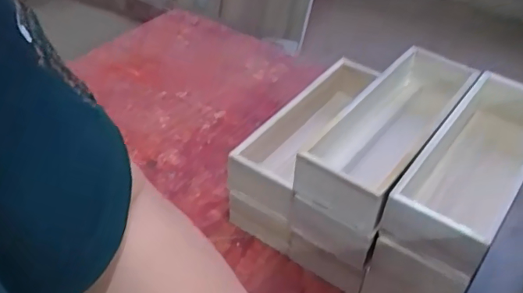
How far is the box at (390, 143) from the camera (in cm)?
66.0
